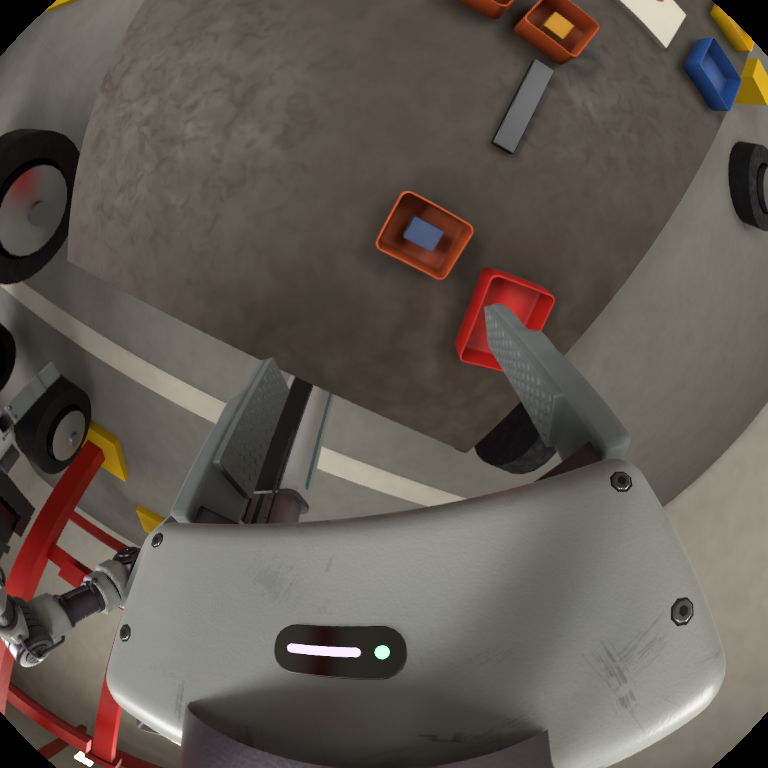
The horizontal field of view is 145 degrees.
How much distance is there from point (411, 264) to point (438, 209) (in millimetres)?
82

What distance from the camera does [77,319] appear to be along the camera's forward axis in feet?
4.58

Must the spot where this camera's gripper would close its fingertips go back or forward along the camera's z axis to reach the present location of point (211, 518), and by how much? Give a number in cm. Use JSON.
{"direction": "back", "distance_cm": 7.3}

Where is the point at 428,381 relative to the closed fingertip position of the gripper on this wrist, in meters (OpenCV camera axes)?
(0.074, 0.012, 0.340)

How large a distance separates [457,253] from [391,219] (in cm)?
9.2

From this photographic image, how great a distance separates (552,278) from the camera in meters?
0.37

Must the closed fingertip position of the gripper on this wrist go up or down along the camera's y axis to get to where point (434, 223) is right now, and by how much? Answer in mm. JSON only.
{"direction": "up", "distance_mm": 184}

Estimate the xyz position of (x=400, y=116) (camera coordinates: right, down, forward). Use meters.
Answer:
(0.019, -0.314, 0.260)

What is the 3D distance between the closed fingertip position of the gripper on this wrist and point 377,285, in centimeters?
27.5

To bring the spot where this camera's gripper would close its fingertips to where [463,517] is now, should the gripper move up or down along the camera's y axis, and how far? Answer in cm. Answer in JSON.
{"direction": "down", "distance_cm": 3.7}

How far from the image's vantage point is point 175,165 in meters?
0.28

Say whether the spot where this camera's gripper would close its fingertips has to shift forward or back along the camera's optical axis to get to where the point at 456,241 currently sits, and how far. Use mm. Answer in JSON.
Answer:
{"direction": "forward", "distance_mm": 202}

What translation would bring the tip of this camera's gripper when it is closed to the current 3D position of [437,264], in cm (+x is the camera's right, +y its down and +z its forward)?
(7.2, -13.9, 22.5)

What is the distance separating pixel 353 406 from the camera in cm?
176.0

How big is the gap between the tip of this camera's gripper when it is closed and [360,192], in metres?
0.28

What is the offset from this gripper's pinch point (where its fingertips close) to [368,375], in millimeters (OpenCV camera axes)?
(-22, 3, 337)

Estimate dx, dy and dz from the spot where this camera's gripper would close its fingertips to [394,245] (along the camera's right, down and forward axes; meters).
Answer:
(0.015, -0.159, 0.213)

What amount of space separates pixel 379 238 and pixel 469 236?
103mm

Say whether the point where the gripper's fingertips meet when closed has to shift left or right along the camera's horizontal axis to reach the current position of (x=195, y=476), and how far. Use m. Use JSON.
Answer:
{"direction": "left", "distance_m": 0.060}

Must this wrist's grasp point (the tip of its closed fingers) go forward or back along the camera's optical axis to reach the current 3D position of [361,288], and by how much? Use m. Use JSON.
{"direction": "forward", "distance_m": 0.252}
